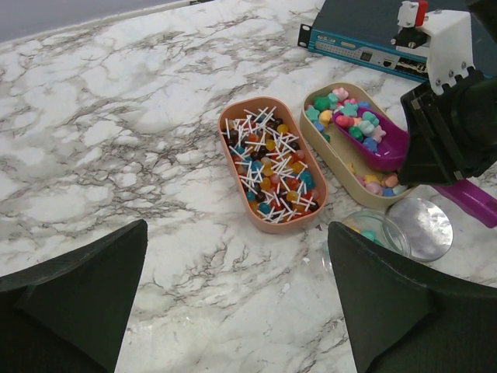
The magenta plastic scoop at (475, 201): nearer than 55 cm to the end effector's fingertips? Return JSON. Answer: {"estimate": true}
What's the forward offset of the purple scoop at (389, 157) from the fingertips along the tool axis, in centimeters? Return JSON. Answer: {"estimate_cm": 20}
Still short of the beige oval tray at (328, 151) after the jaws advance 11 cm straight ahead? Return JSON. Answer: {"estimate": true}
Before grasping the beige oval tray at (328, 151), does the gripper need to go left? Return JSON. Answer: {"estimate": false}
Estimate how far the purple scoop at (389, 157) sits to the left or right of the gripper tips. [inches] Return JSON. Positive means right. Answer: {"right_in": 7}
